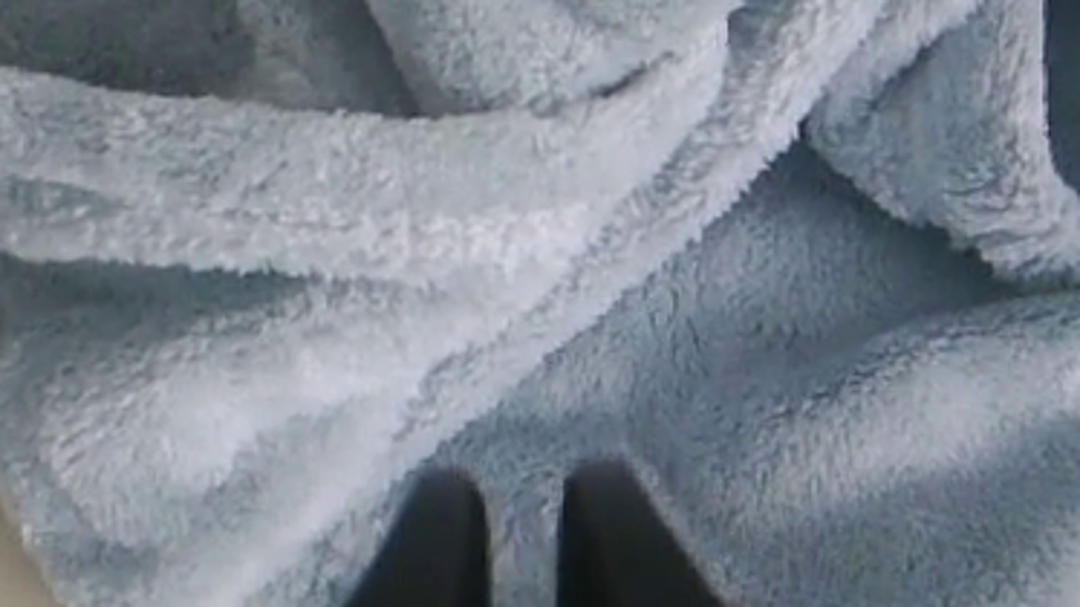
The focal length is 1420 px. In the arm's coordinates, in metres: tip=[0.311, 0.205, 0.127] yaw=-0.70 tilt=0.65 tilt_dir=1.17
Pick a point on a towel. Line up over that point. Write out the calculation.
Towel: pixel (636, 114)
Where the gripper would land: (668, 572)
Error right in the picture ≈ 0.004 m
Error up in the picture ≈ 0.057 m
Picture right, in the arm's axes = (cos(yaw), sin(yaw)) = (cos(-0.70), sin(-0.70)) = (0.765, -0.644)
Picture up, in the arm's axes = (-sin(yaw), cos(yaw)) = (0.644, 0.765)
Move = error right × picture right + error up × picture up = 0.004 × (0.765, -0.644) + 0.057 × (0.644, 0.765) = (0.040, 0.041) m
Goal = tip + move = (0.311, 0.205) + (0.040, 0.041) = (0.351, 0.246) m
Length of the move = √(0.040² + 0.041²) = 0.057 m
Lined up before moving (within 0.02 m)? 0.057 ≥ 0.02, so no
